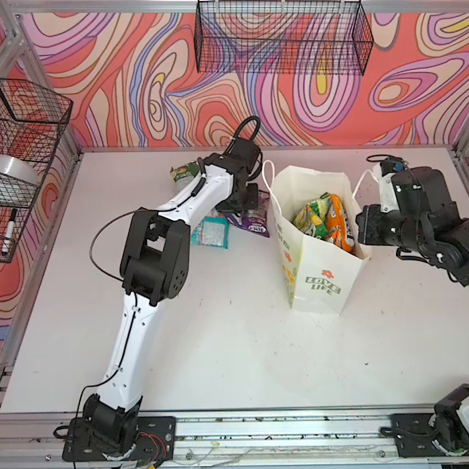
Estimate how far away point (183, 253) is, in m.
0.628
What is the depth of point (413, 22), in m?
0.993
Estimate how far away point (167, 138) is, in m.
1.245
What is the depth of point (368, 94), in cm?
115.0
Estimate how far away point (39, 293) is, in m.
0.936
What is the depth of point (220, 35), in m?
1.016
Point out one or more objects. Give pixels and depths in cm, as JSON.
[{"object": "silver tape roll", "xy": [11, 169], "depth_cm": 74.7}]
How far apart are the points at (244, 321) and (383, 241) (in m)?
0.386
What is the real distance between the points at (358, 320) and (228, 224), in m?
0.381
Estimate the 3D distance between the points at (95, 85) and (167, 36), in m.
0.253
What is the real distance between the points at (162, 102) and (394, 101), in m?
0.665
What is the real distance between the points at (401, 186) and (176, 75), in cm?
73.5
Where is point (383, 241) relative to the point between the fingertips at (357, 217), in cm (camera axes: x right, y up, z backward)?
1.7, -3.2, 9.8
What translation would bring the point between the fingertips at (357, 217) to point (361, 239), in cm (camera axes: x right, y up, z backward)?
-2.0, -2.8, 10.2
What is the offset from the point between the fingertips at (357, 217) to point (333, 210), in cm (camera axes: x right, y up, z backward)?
-2.4, 0.8, -10.7
